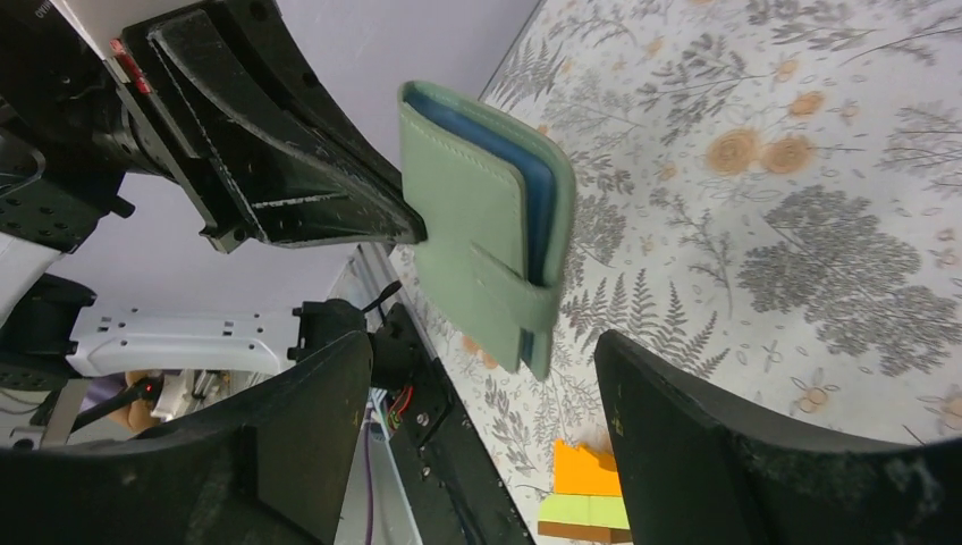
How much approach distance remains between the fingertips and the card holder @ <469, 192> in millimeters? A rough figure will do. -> 45 mm.
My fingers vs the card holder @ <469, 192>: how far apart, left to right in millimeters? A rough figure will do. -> 5 mm left.
